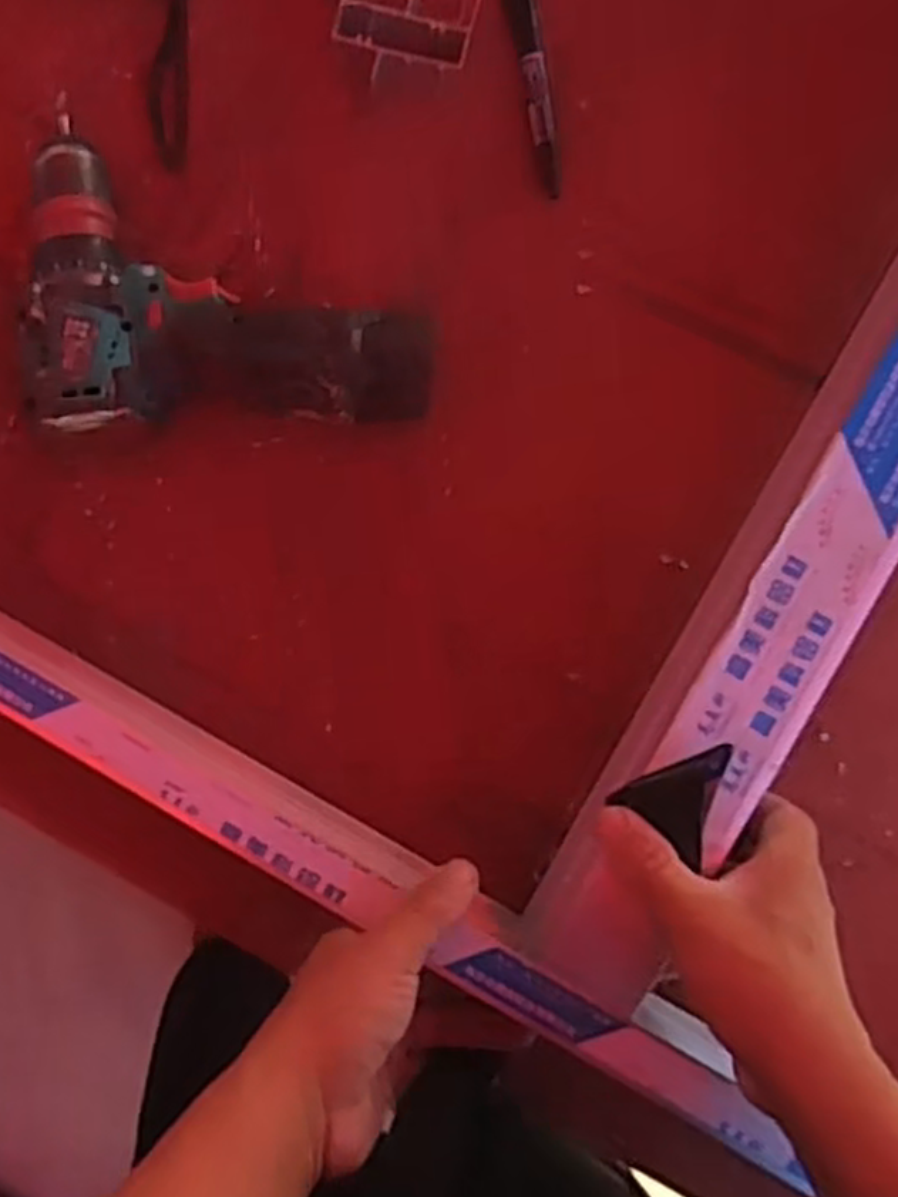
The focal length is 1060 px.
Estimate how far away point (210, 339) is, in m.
0.499
